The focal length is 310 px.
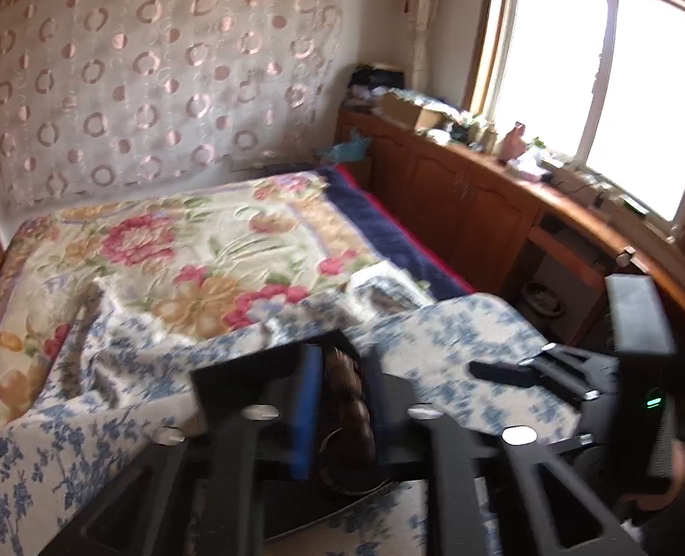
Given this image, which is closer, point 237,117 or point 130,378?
point 130,378

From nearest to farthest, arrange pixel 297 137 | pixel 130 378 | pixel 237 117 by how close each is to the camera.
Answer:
pixel 130 378 < pixel 237 117 < pixel 297 137

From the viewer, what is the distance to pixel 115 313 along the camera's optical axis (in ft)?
1.806

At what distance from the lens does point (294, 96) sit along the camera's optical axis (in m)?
1.700

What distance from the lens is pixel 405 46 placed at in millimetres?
1649

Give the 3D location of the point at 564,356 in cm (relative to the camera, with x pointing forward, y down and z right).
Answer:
(18.9, 6.2, 17.3)

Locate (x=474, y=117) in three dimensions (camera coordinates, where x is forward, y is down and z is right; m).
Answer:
(1.513, -0.940, 0.772)

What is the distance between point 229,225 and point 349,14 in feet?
5.563

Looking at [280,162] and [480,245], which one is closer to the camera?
[480,245]

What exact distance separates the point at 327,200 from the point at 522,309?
3.622 feet

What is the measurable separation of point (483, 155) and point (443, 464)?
64.47 inches

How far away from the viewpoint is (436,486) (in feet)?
0.161

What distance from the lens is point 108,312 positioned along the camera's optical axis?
530mm

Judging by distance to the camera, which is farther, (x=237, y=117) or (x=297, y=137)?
(x=297, y=137)

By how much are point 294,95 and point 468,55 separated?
1.128 meters

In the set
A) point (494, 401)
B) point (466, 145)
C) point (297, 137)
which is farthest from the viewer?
point (297, 137)

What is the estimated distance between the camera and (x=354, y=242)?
98.5cm

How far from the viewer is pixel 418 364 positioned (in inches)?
11.66

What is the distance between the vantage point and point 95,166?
1.275 meters

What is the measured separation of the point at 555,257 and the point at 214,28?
6.699 feet

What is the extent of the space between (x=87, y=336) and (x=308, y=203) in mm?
899

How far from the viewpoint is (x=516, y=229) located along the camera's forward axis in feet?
3.761

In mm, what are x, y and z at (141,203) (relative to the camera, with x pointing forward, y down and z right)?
(979, -285, -775)
